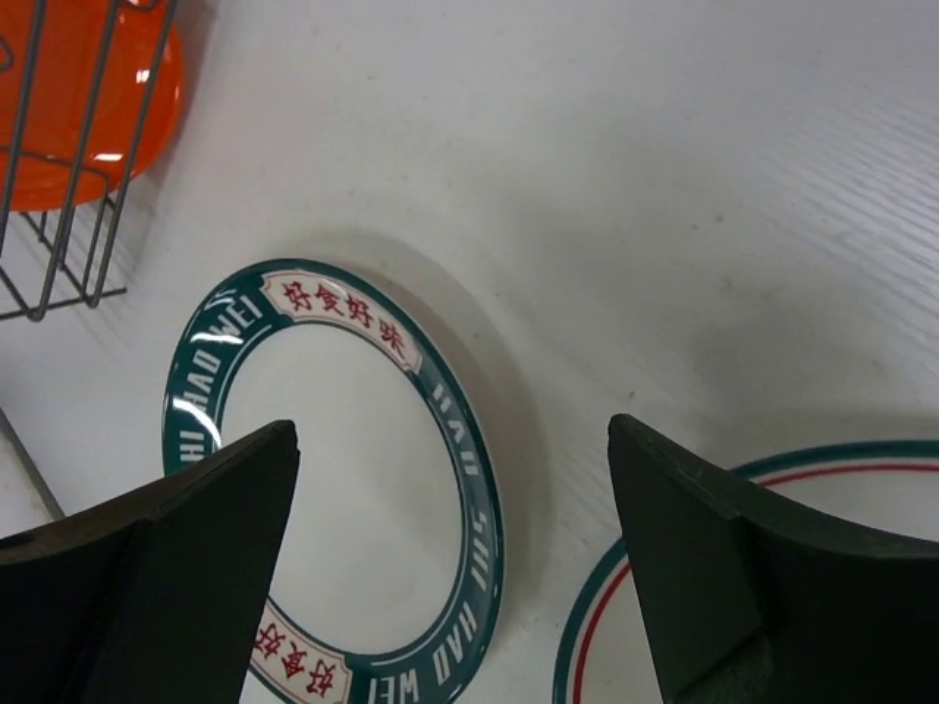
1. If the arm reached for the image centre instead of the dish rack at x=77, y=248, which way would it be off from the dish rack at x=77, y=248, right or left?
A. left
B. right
B.
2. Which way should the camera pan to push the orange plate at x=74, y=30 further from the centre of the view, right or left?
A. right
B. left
A.
